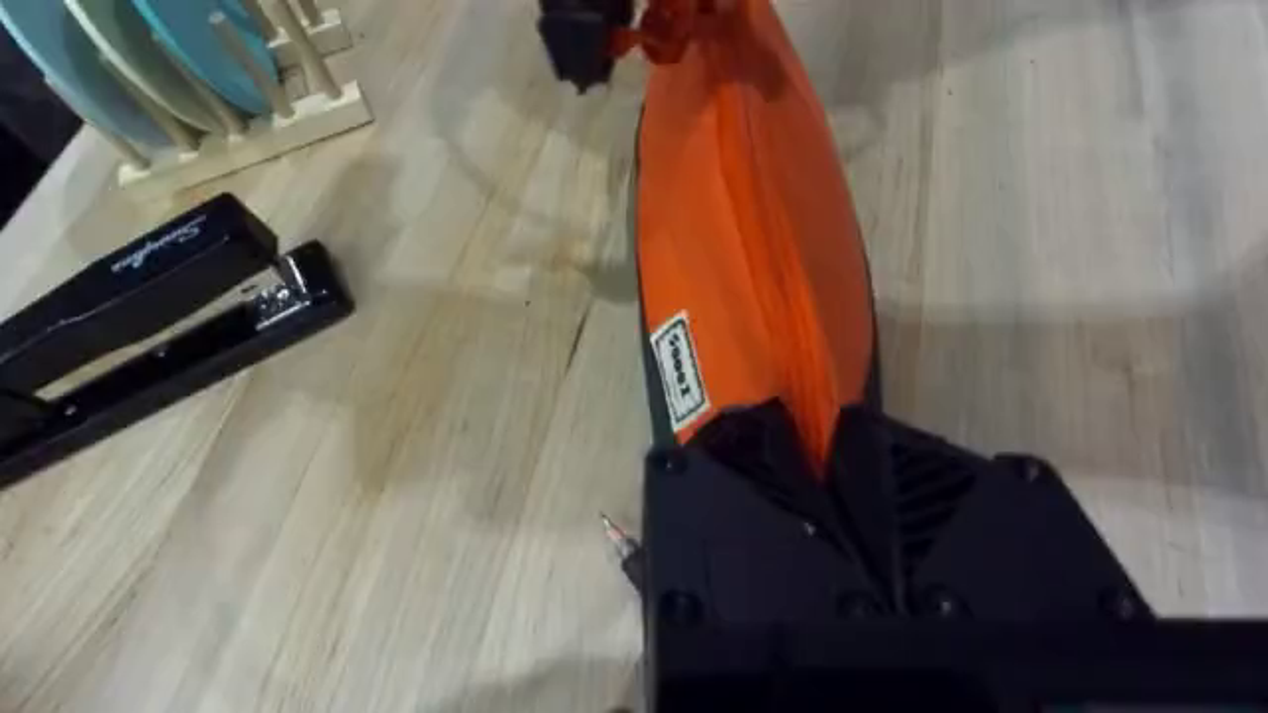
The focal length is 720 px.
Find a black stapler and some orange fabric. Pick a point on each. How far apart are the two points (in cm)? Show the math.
Black stapler: at (173, 270), depth ≈ 26.8 cm
Orange fabric: at (749, 246), depth ≈ 19.9 cm
Offset in the image plane ≈ 20.3 cm
Depth offset = 26.8 - 19.9 = 6.9 cm
Total distance = √(offset in the image plane² + depth offset²) = √(20.3² + 6.9²) = 21.4 cm
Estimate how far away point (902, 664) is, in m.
0.097
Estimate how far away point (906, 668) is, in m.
0.097
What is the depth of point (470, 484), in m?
0.278
